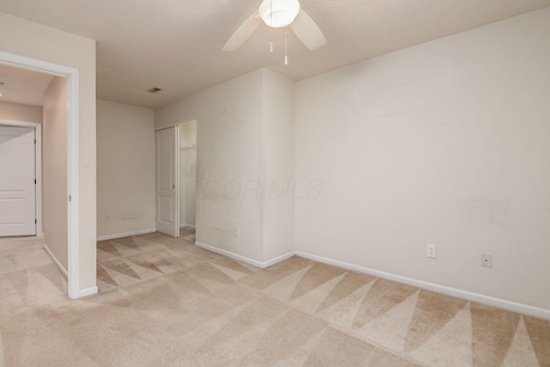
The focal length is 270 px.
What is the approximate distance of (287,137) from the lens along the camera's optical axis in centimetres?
380

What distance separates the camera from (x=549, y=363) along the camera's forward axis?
183cm

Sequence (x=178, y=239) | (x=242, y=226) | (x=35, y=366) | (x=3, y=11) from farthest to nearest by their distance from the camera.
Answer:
(x=178, y=239) > (x=242, y=226) > (x=3, y=11) > (x=35, y=366)

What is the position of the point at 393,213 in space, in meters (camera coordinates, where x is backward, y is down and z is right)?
(-3.10, 0.33, 1.28)

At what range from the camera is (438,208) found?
9.33ft

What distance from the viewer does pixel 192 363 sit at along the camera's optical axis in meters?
1.63

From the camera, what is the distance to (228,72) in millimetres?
3481

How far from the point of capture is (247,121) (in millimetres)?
3562

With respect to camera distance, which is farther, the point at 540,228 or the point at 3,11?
the point at 540,228

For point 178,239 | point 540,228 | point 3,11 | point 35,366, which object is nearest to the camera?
point 35,366

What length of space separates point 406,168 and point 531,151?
93 cm

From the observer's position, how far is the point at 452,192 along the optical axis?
2.77 metres

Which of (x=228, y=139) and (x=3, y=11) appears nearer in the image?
(x=3, y=11)

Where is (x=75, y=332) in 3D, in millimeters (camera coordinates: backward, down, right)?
(-1861, 1104, -1480)

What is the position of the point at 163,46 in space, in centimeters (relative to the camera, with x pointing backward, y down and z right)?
(-269, -139, -115)

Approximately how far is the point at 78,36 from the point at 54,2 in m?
0.51

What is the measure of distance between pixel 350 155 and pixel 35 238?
561 cm

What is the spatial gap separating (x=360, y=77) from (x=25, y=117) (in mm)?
5701

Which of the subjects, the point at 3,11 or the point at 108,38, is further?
the point at 108,38

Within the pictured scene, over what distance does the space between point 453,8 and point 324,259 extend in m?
2.83

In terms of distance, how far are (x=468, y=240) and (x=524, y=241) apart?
369 mm

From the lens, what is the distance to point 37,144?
4.74 metres

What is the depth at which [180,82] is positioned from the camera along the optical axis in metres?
3.77
